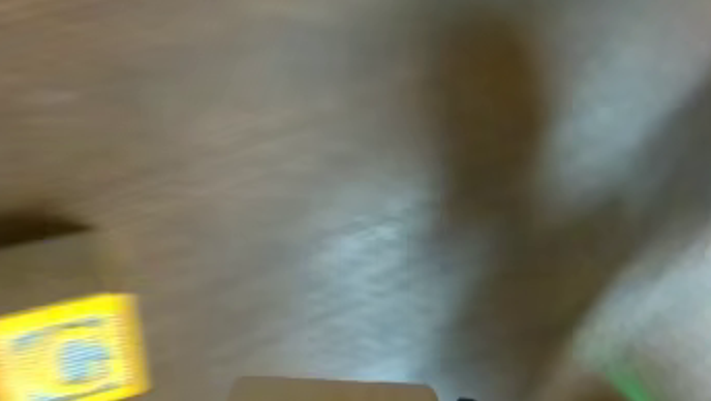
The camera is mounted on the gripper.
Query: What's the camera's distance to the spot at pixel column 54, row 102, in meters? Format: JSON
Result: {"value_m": 0.147}
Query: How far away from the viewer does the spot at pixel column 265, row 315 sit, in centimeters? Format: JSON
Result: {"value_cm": 20.2}
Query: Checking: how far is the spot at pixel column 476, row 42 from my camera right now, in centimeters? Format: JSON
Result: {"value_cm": 19.3}
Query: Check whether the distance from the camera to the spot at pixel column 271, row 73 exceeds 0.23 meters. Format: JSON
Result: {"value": false}
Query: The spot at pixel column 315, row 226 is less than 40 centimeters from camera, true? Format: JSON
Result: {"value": true}
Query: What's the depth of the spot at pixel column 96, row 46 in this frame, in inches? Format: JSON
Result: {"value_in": 5.8}
